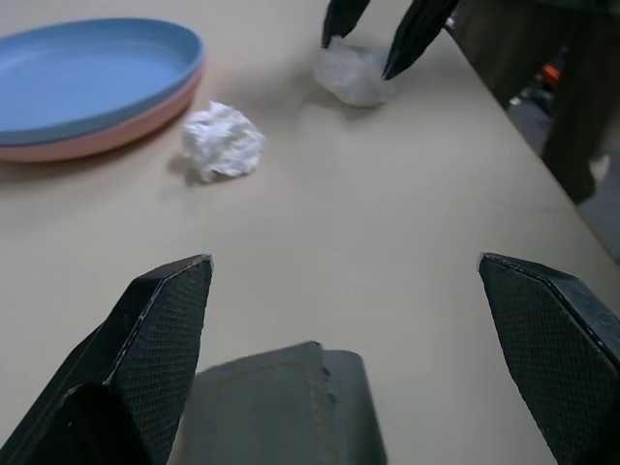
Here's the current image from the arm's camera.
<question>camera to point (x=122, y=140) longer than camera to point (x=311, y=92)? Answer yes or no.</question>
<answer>no</answer>
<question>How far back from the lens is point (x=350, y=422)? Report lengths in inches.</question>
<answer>4.5</answer>
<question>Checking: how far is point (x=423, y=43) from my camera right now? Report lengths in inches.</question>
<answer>9.1</answer>
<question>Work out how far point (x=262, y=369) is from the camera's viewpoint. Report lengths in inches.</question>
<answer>4.9</answer>
